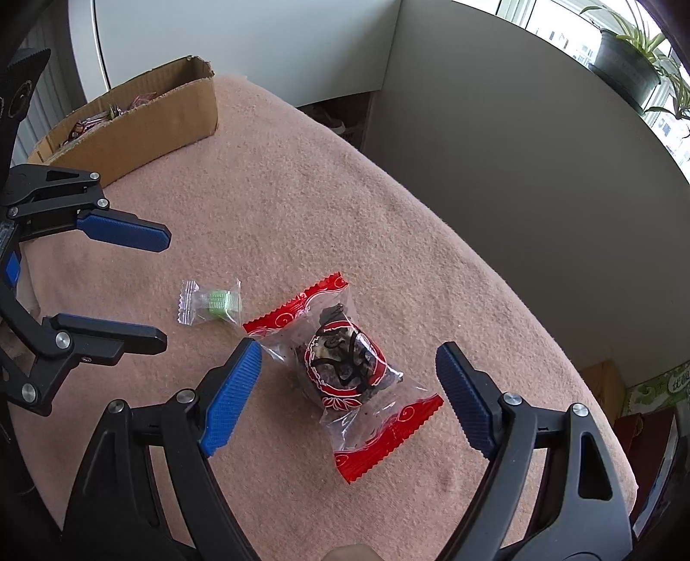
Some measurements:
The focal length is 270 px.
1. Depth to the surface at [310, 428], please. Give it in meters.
0.111 meters
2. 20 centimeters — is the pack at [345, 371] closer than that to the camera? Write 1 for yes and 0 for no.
1
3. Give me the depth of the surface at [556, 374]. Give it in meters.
0.133 meters
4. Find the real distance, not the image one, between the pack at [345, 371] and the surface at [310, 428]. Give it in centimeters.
4.0 centimeters
